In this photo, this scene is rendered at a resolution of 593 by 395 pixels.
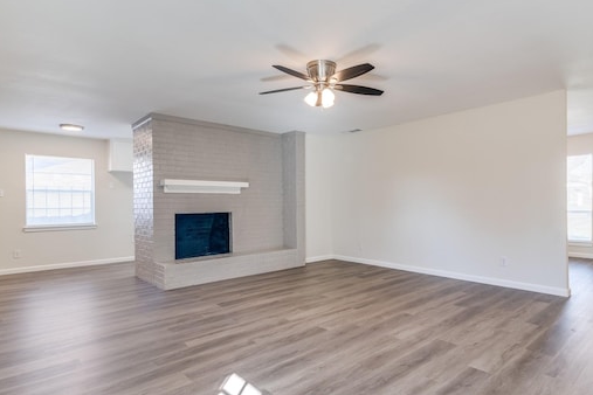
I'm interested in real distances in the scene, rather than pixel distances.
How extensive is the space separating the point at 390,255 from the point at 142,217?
4.08 m

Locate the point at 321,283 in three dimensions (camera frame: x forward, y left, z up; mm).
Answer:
(4972, -367, -1247)

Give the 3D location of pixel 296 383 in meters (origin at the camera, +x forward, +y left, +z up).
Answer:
(2.24, -0.01, -1.22)

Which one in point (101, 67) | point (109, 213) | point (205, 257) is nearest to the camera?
point (101, 67)

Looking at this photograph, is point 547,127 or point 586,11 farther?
point 547,127

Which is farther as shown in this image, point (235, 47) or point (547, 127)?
point (547, 127)

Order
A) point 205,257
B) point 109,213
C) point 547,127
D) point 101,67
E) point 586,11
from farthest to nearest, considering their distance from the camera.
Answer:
point 109,213 > point 205,257 > point 547,127 > point 101,67 > point 586,11

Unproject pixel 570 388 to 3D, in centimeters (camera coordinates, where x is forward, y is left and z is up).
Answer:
(205, -172, -120)

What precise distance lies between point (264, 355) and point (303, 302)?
1.43m

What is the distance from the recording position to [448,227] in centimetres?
512

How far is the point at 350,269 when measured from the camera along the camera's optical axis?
5.93 metres

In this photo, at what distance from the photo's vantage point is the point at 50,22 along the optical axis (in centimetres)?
256

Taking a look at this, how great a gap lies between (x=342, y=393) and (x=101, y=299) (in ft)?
11.4

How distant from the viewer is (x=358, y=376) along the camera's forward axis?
90.7 inches

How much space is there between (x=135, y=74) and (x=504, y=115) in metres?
4.43

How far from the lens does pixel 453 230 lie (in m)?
5.06

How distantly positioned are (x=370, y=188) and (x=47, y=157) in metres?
5.79

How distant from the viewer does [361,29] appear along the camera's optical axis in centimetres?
259

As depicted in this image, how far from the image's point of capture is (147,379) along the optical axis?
2360 millimetres

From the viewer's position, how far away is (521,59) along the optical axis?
10.1 ft

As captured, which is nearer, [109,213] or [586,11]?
[586,11]

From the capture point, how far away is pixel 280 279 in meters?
5.24

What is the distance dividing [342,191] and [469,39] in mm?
4361
